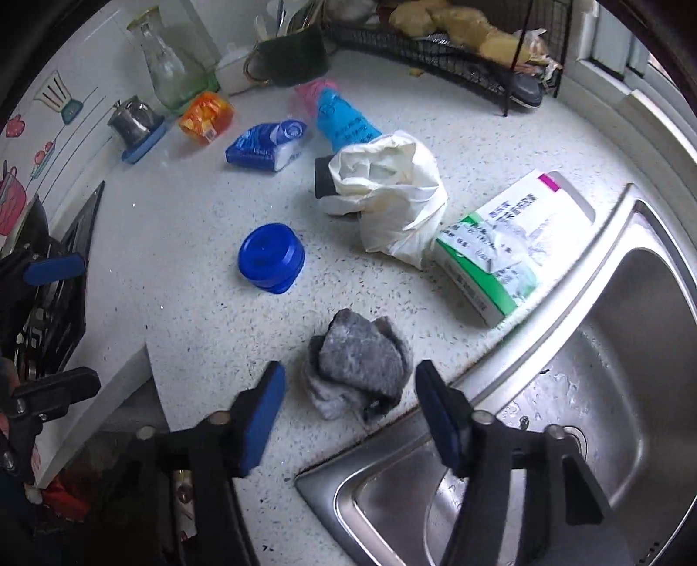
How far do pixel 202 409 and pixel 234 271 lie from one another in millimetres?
98

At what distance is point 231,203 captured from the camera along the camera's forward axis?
20.2 centimetres

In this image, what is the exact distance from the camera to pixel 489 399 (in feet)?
0.386

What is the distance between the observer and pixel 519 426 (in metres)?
0.247

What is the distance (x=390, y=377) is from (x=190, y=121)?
32.5cm

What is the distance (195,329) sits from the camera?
16.7cm

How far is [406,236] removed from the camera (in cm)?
13.5

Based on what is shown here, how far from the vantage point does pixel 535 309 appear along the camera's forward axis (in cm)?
12.4

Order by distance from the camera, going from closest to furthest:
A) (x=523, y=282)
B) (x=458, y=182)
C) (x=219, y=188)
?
(x=523, y=282)
(x=458, y=182)
(x=219, y=188)

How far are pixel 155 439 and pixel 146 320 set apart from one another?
17.0cm

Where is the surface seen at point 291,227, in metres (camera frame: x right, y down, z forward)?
(-0.039, -0.049, 0.178)

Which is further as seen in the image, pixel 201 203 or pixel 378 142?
pixel 201 203

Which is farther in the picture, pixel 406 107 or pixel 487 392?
pixel 406 107

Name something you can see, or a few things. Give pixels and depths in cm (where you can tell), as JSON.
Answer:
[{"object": "sink", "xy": [610, 348]}, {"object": "dark block", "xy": [325, 181]}, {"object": "green-and-white carton", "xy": [501, 253], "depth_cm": 11.7}]

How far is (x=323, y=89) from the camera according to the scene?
0.179m

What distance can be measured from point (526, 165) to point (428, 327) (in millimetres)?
161

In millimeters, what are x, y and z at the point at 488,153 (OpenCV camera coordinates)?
(113, -117, 170)

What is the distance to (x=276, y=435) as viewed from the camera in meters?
0.132
